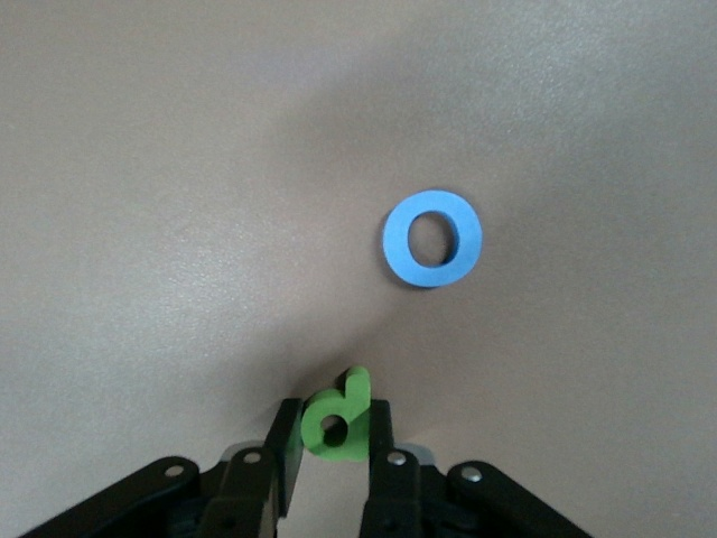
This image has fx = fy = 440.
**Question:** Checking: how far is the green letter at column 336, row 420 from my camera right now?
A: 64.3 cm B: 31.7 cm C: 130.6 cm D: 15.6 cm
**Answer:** D

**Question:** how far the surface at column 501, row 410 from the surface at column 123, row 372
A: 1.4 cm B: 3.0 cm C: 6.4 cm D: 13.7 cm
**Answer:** D

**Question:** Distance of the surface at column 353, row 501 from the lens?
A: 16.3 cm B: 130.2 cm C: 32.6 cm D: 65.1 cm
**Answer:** A

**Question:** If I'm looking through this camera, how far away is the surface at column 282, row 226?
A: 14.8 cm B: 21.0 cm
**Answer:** A

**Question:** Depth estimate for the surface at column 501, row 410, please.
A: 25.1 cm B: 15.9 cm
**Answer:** B

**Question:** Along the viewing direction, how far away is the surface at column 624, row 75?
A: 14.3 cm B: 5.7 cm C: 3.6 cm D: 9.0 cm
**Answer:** A

